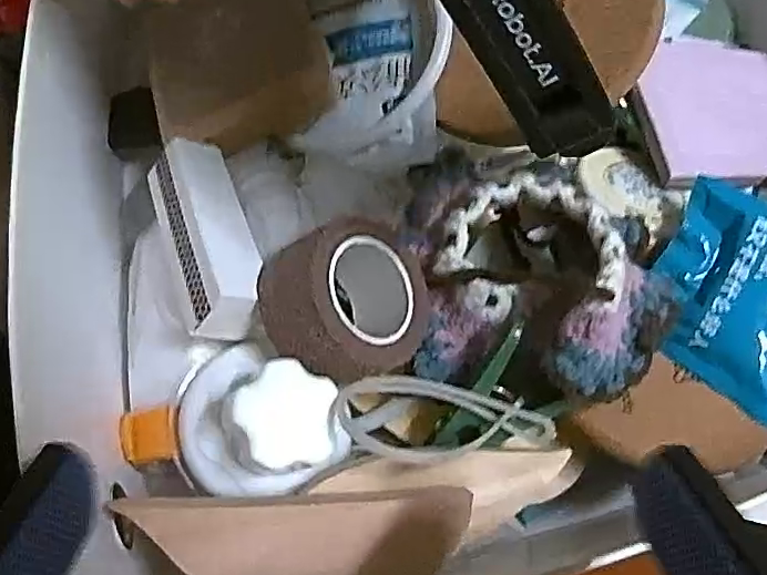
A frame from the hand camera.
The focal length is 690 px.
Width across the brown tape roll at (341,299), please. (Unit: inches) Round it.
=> 2 inches
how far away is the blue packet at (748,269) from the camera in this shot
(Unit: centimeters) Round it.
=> 19 centimeters
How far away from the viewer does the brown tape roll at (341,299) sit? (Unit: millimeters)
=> 177 millimeters
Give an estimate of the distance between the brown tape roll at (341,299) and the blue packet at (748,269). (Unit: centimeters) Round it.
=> 13 centimeters
